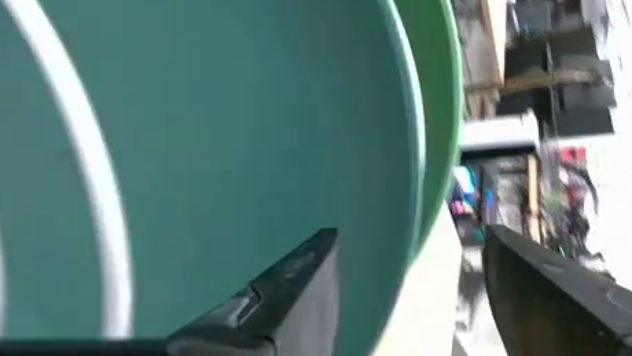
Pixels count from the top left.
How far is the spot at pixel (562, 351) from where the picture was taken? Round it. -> approx. 0.07 m
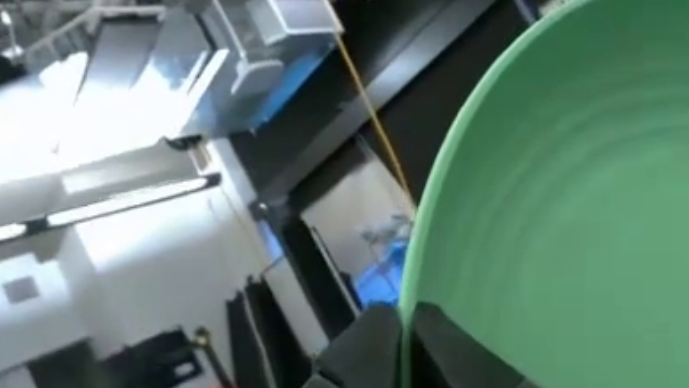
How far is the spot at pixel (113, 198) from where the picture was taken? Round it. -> approx. 3.78 m
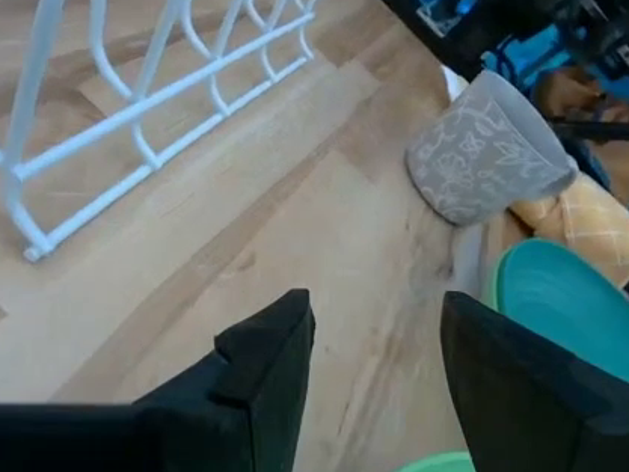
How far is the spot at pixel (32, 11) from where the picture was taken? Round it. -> approx. 0.25 m
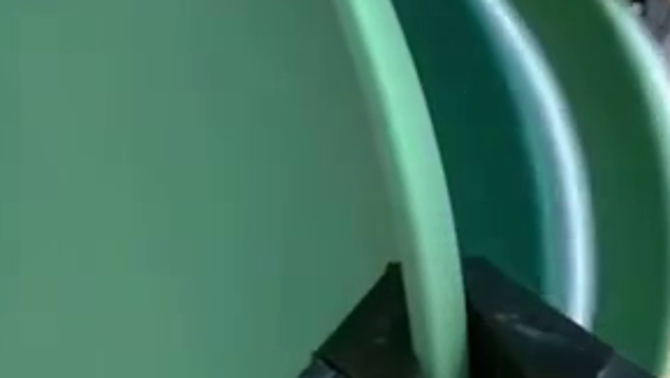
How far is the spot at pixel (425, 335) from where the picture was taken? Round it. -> approx. 0.08 m
